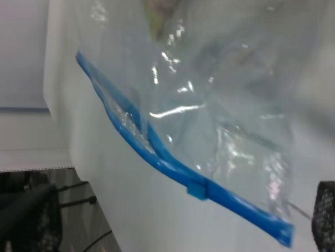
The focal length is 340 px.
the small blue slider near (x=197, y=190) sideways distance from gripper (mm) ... 8 to the right
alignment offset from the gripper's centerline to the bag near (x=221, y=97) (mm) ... 30 to the right, then 1 up
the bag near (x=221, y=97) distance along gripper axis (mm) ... 114
